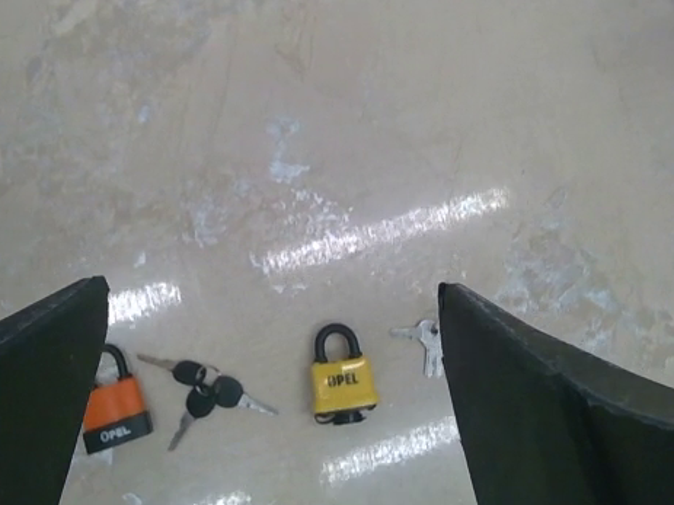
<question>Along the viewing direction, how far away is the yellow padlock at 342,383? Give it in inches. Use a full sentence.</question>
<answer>The yellow padlock at 342,383 has a depth from the camera of 16 inches.</answer>
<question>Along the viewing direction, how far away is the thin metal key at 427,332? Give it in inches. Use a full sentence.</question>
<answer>The thin metal key at 427,332 has a depth from the camera of 18 inches.</answer>
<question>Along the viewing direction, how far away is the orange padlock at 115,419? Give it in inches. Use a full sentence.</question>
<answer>The orange padlock at 115,419 has a depth from the camera of 16 inches.</answer>
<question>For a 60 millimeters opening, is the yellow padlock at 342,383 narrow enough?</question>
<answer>Yes</answer>
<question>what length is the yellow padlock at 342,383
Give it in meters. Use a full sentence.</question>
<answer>Tip to tip, the yellow padlock at 342,383 measures about 0.07 meters.</answer>
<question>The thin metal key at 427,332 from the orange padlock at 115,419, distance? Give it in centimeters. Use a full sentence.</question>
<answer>The actual distance between the thin metal key at 427,332 and the orange padlock at 115,419 is close to 24 centimeters.</answer>
